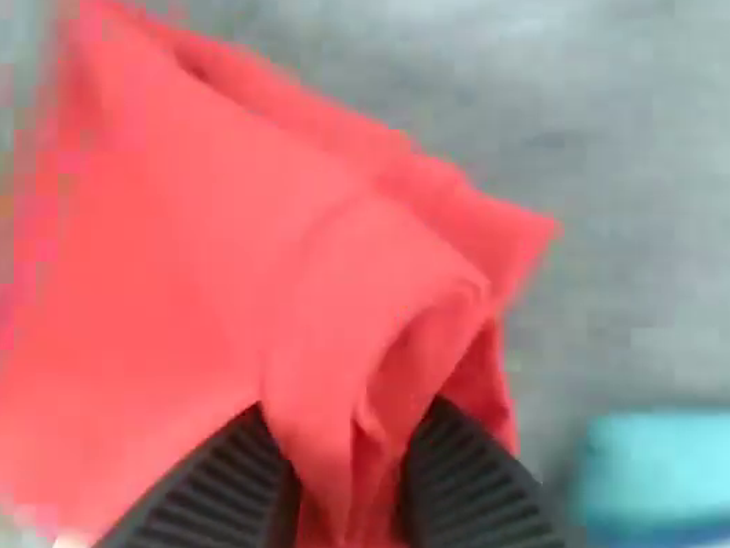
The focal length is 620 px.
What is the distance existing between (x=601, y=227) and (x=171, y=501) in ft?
0.621

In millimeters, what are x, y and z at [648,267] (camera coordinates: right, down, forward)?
(108, -2, 233)

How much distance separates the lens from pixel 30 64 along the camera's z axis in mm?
212

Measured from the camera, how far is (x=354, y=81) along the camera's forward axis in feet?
0.724

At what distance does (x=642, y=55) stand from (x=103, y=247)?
20.1cm

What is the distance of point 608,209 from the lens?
0.755 feet

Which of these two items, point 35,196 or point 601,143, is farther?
point 601,143

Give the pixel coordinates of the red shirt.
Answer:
(225, 270)

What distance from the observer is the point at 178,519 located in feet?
0.285

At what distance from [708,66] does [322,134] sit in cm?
15.1

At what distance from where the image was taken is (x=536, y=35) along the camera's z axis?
0.224 metres

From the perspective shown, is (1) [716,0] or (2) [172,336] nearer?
(2) [172,336]

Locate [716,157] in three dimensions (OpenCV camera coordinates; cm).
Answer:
(13.5, -4.5, 23.3)

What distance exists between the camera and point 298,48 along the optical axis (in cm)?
21.9

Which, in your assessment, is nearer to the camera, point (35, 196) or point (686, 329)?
point (35, 196)

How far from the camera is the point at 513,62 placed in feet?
0.736

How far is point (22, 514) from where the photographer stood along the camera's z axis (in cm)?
20.3

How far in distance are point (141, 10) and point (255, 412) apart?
16.1cm
